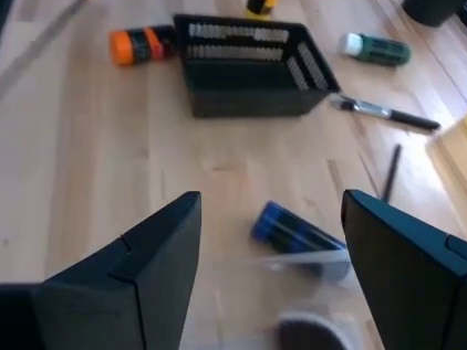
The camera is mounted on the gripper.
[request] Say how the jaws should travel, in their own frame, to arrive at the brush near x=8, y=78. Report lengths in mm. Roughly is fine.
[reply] Approximately 228 millimetres left, 2 millimetres up and 232 millimetres forward.
